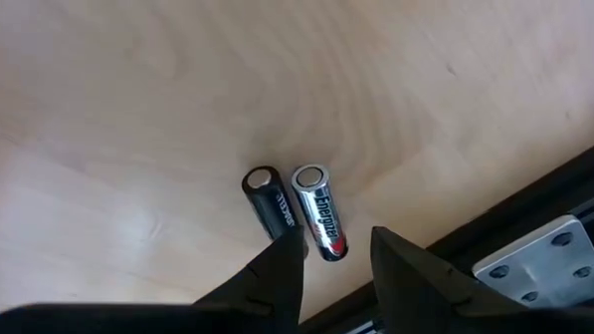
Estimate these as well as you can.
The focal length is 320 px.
The straight-line distance between the gripper tips and the black battery at pixel (274, 207) is 1.0 inches.
In its own frame, the gripper should go toward the silver battery at pixel (319, 210) by 0.3 inches left and 0.1 inches up.
The distance between the camera and the silver battery at pixel (319, 210) comes out to 4.7 inches.
